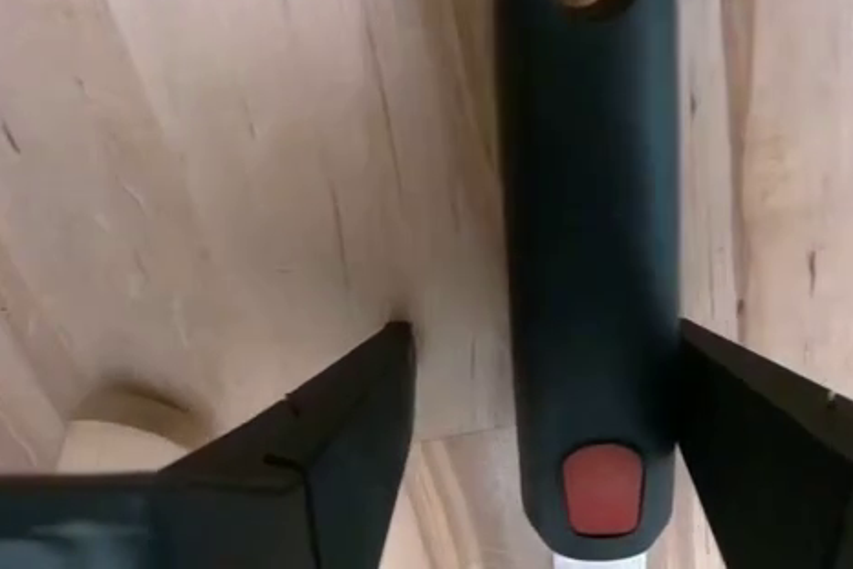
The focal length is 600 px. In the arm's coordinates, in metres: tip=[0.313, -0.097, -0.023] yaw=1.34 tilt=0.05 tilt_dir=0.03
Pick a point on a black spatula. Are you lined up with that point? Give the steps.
Black spatula: at (586, 277)
Where the gripper would land: (548, 342)
Offset right in the picture ≈ 0.003 m
Offset up in the picture ≈ 0.023 m
Picture right, in the arm's axes = (cos(yaw), sin(yaw)) = (cos(1.34), sin(1.34)) = (0.229, 0.973)
Picture up, in the arm's axes = (-sin(yaw), cos(yaw)) = (-0.973, 0.229)
Move = offset right * picture right + offset up * picture up = 0.003 * (0.229, 0.973) + 0.023 * (-0.973, 0.229) = (-0.022, 0.008) m
Target = tip + move = (0.313, -0.097) + (-0.022, 0.008) = (0.291, -0.089) m
Length of the move = sqrt((-0.022)^2 + 0.008^2) = 0.023 m
Lined up (within 0.02 m)? 0.023 >= 0.02, so no
